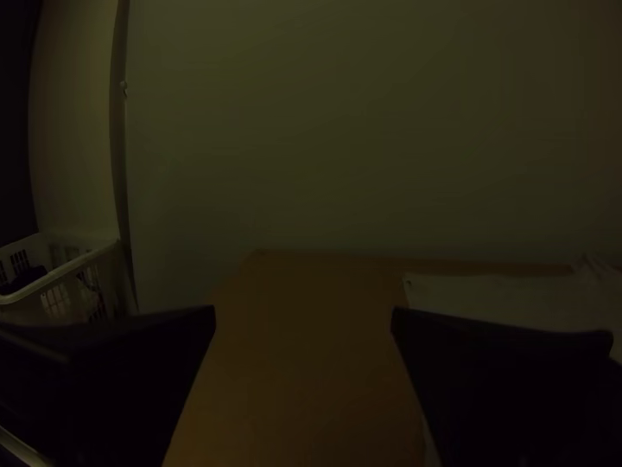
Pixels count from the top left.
Pixel x=46, y=233 appears at a camera distance of 791 mm.
Pixel x=189, y=159 appears at a camera distance of 607 mm.
Pixel x=169, y=100 appears at a camera distance of 578 mm.
Pixel x=450, y=350 appears at a camera distance of 67 mm.
Pixel x=342, y=287 appears at a camera distance of 420 mm.
